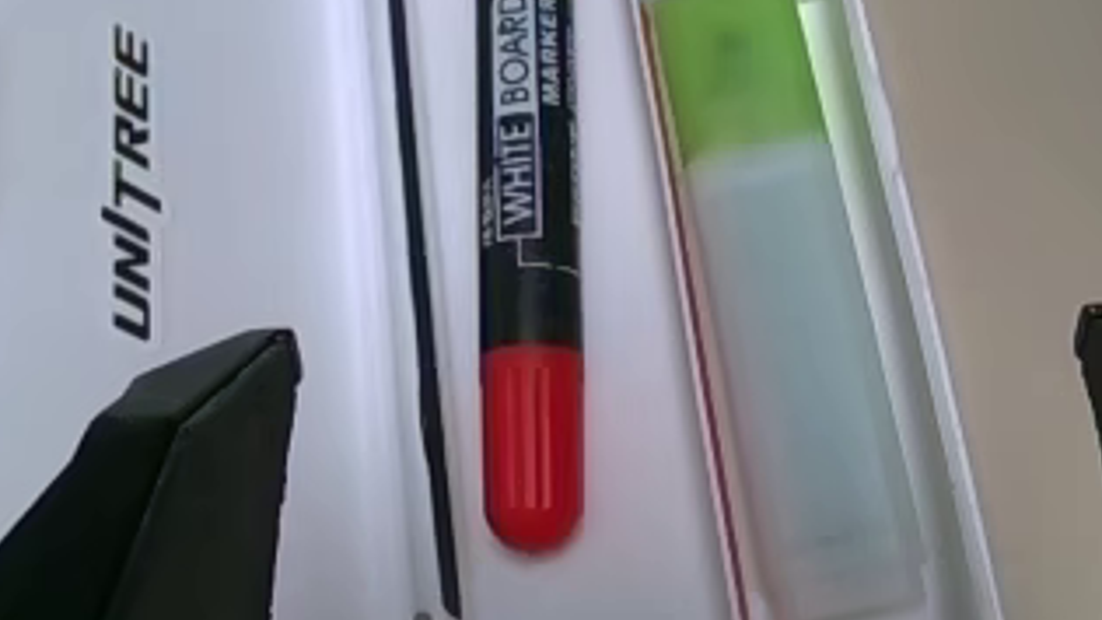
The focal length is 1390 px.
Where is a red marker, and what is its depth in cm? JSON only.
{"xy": [533, 257], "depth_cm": 23.5}
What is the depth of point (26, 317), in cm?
19.3
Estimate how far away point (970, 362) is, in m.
0.225
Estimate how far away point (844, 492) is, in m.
0.220
